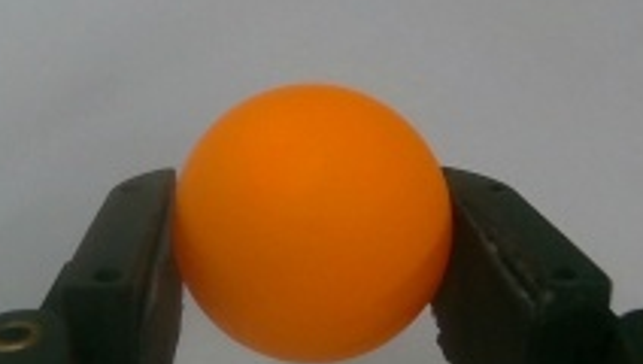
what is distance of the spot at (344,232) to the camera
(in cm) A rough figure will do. It's about 7 cm away.
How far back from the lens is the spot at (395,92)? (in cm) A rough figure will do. The depth is 24 cm.
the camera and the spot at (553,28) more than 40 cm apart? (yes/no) No
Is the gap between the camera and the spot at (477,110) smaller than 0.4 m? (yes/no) Yes
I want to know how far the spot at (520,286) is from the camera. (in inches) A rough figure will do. Roughly 3 in.
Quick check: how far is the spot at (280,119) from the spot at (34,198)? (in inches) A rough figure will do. Close to 5 in.
